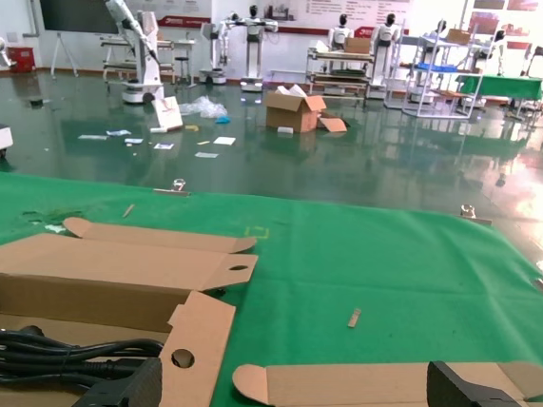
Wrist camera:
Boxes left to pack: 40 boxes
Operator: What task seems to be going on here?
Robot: The robot seems to be packing or unpacking black cables with a cardboard box.
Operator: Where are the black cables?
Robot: The black cables are inside the open cardboard box on the green-covered table.
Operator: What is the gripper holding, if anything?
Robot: Nothing that can be seen.
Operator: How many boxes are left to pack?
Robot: 40 boxes
Operator: Quick one: depth of the spot at (80, 301), in feet? Leave out the unit.
Robot: 1.3
